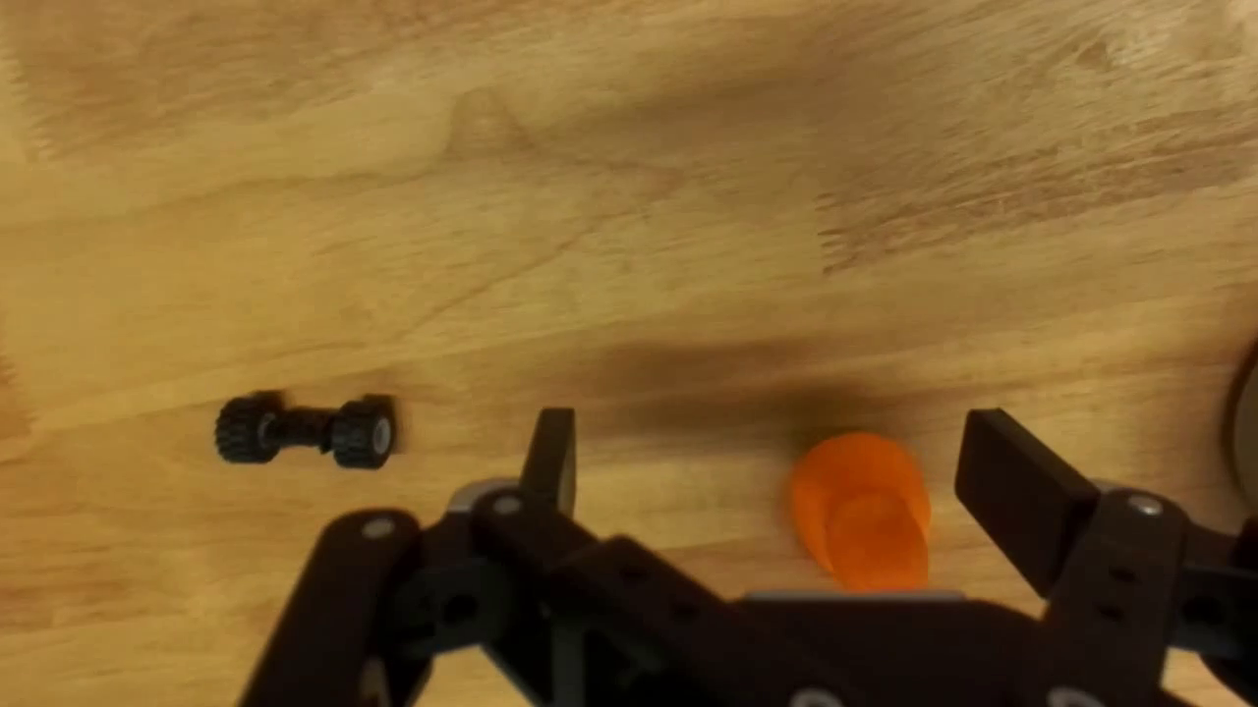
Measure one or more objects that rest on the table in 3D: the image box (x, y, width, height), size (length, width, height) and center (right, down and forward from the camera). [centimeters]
1. black toy wheel axle: [215, 393, 181, 76]; [5.0, 1.9, 2.0]; [-9.7, 2.2, 22.2] cm

